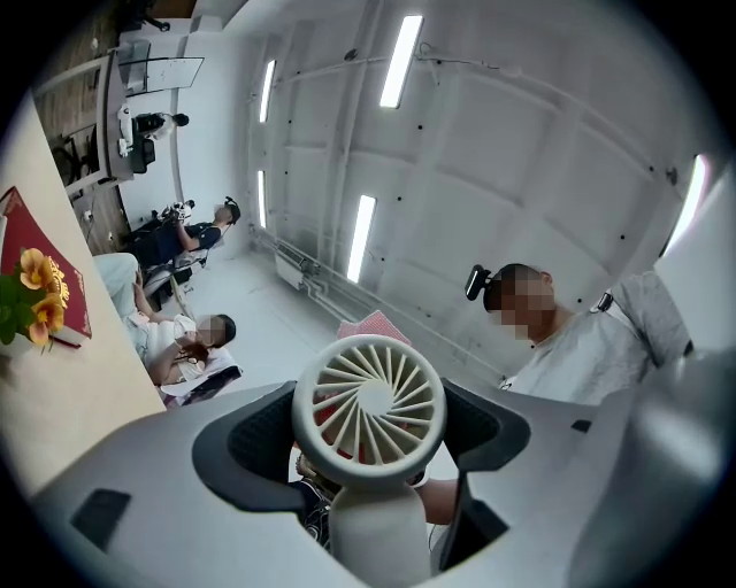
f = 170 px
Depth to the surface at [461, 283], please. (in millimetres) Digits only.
2604
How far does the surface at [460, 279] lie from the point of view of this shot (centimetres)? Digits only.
259.1
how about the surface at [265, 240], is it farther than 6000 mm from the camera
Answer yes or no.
no
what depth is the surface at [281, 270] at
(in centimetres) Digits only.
387.6
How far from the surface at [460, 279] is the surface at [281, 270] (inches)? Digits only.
149.0
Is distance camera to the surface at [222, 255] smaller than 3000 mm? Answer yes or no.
no
